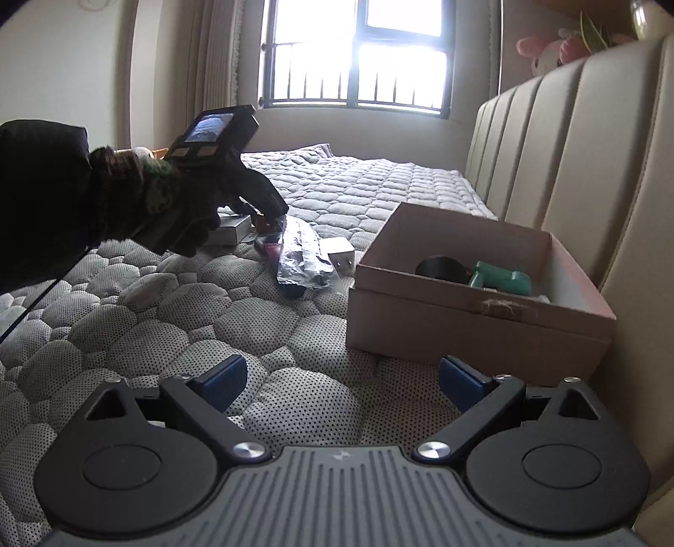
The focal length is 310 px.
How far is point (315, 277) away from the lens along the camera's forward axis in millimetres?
288

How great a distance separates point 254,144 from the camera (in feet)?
7.256

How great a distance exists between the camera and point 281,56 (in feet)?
6.214

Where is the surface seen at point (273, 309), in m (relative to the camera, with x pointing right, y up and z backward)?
(-0.061, -0.023, -0.273)

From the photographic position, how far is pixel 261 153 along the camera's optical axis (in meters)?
1.325

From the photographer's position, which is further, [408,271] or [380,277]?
[408,271]

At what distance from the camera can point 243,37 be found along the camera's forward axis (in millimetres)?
1782

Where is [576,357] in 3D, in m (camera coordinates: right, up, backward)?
(0.170, -0.054, -0.176)

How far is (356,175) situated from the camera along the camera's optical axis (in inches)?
34.40

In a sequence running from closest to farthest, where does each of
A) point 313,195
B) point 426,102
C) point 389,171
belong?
point 313,195
point 389,171
point 426,102

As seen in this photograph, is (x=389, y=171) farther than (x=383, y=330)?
Yes

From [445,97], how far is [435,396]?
216.8cm

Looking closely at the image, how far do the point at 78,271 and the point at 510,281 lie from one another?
20.61 inches

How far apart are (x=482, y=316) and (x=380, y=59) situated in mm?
2238

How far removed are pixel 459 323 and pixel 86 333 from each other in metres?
0.308

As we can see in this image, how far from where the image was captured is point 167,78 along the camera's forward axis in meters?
1.699

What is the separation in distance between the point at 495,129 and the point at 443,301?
76.1 centimetres

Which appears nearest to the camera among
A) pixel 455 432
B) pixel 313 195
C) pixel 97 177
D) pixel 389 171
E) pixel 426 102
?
pixel 455 432

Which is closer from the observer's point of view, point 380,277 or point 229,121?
point 380,277

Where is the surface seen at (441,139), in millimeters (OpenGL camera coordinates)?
(670, 967, -1887)

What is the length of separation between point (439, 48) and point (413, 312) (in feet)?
7.348

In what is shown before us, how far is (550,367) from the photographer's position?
0.187 m

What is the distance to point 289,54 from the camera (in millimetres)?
1876
